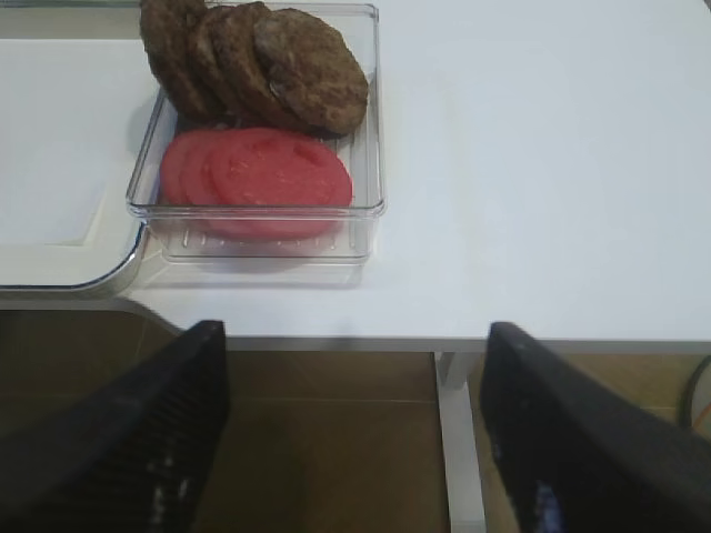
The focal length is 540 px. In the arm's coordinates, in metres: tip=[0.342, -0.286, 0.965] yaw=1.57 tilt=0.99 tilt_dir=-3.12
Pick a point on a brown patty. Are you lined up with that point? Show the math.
Brown patty: pixel (314, 74)
Going straight down, the gripper lands at: (367, 496)
Gap right in the picture ≈ -0.030 m
Gap up in the picture ≈ 0.243 m
Picture right, in the arm's axes = (cos(yaw), sin(yaw)) = (cos(1.57), sin(1.57)) = (0.001, 1.000)
Picture up, in the arm's axes = (-sin(yaw), cos(yaw)) = (-1.000, 0.001)
Move = gap right × picture right + gap up × picture up = -0.030 × (0.001, 1.000) + 0.243 × (-1.000, 0.001) = (-0.243, -0.030) m
Target = tip + move = (0.342, -0.286) + (-0.243, -0.030) = (0.099, -0.316) m
Distance to move = √((-0.243)² + (-0.030)²) = 0.245 m
Lined up (within 0.02 m)? 0.245 ≥ 0.02, so no
